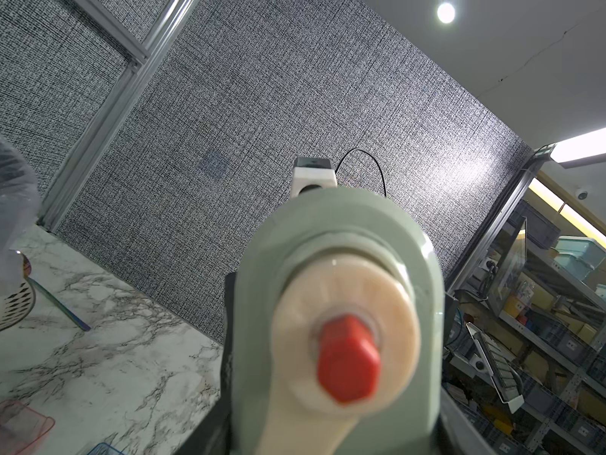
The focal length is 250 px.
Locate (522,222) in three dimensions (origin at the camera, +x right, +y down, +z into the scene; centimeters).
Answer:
(51.1, -1.0, 54.1)

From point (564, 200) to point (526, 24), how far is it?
4.782ft

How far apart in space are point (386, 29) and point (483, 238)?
1.953 feet

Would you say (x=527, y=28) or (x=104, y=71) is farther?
(x=527, y=28)

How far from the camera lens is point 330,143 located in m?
0.696

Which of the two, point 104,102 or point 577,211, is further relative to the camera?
point 577,211

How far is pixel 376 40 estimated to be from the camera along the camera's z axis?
0.674 meters

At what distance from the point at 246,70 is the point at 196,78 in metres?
0.131

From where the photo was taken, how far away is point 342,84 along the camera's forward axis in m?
0.686

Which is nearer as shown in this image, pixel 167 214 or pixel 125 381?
pixel 125 381

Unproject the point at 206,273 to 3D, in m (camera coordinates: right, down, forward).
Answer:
(-0.261, 0.121, 0.725)

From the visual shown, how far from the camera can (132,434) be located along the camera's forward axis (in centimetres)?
37.6

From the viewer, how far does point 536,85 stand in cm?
140.6

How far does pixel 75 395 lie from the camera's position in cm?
38.1

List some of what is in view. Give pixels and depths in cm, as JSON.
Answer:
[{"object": "red knob", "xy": [346, 359], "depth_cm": 5.1}]

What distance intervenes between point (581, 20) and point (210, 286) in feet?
6.012

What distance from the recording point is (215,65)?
69.9 centimetres

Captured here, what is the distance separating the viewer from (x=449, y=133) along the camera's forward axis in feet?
2.216
